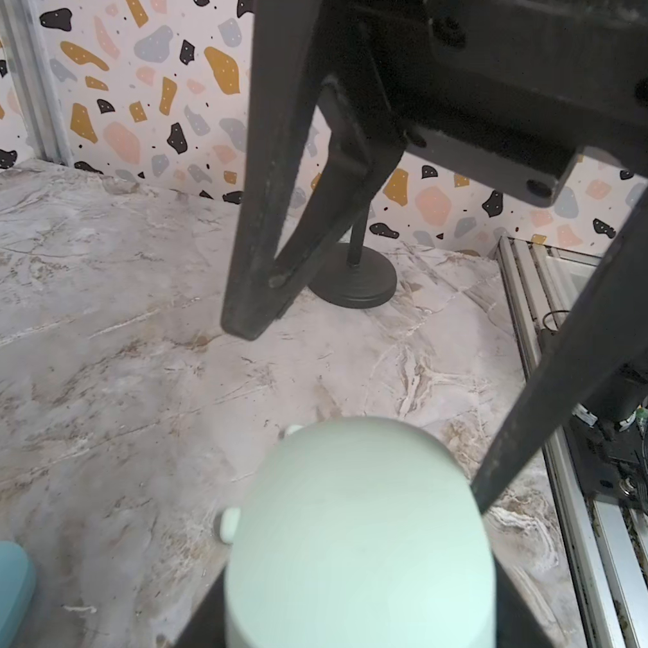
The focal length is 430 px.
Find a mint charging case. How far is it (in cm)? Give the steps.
Location: (357, 542)
Endpoints: (230, 545), (490, 545)
Apparent size = 490 - 230 = 260 px
True size ≈ 4.2 cm
Distance from the camera = focal length × true size / apparent size = 430 × 4.2 / 260 = 6.9 cm
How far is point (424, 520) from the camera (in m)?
0.071
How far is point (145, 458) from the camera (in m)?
0.322
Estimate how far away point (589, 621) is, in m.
0.296
